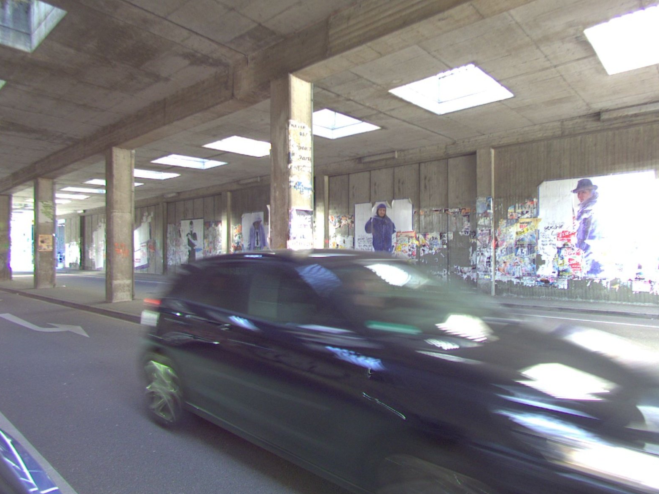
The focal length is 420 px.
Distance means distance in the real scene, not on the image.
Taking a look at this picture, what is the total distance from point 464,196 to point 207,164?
10.8m

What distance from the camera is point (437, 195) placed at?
46.4 feet

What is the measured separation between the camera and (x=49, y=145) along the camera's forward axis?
45.4 feet

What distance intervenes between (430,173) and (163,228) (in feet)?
62.4

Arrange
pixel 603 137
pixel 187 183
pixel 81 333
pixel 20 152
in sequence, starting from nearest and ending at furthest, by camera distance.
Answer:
pixel 81 333 → pixel 603 137 → pixel 20 152 → pixel 187 183

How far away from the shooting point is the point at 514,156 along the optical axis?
12.3 meters

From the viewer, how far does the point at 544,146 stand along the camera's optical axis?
38.6ft

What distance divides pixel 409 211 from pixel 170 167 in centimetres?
998

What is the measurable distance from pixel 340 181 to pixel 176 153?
20.4 ft

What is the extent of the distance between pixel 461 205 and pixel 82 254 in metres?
35.3

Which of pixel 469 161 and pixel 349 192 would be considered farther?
pixel 349 192

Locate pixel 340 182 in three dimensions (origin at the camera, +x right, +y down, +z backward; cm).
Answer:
(45, -256, -1716)

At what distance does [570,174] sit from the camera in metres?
11.3

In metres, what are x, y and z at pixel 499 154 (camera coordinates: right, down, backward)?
(5.24, -2.76, -12.66)

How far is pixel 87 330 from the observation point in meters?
8.24

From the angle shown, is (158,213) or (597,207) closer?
(597,207)

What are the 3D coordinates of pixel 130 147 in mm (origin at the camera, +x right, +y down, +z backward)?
(-5265, -2573, -11419)

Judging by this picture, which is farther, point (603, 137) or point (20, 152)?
point (20, 152)

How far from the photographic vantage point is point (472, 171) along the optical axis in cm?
1334

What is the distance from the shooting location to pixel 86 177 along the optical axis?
19615 mm

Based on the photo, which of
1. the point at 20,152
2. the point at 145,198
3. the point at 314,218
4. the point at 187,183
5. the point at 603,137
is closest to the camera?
the point at 314,218

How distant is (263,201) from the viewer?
2049cm

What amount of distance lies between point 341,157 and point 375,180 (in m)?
1.53
